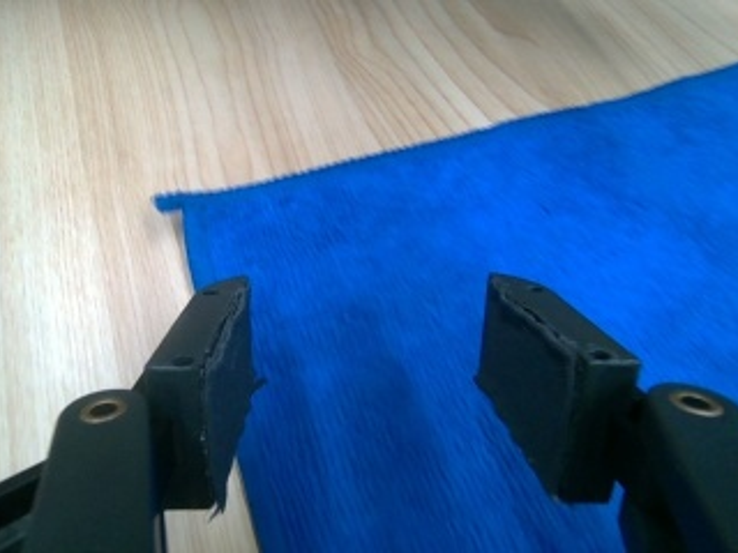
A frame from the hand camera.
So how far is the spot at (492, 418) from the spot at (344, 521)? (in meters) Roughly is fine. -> 0.04
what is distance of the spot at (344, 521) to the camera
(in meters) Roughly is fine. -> 0.11
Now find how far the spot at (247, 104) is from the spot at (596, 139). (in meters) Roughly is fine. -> 0.12
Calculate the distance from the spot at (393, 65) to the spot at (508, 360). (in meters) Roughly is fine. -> 0.14
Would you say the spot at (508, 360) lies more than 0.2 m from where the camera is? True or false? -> false
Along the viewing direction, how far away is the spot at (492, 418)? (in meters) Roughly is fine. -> 0.13
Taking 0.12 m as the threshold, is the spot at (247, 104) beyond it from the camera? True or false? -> true
